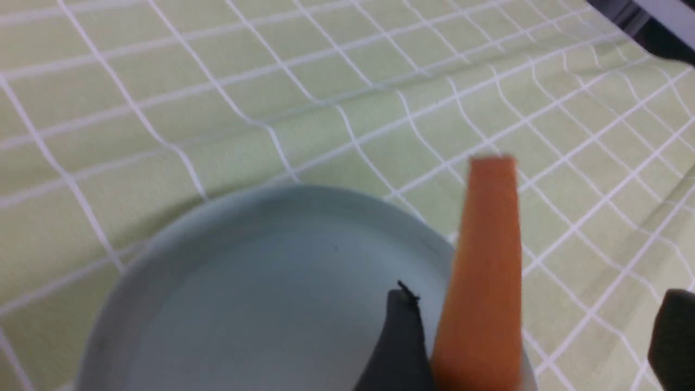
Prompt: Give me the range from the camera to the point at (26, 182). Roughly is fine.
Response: 22 cm

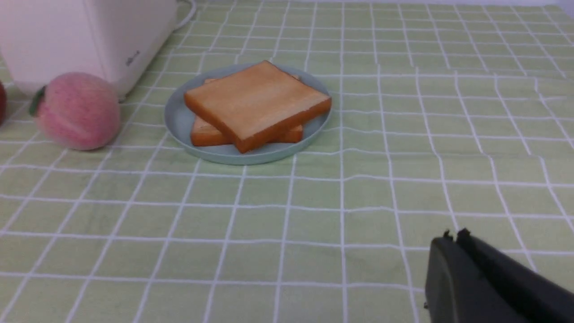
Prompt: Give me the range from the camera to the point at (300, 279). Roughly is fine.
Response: 30 cm

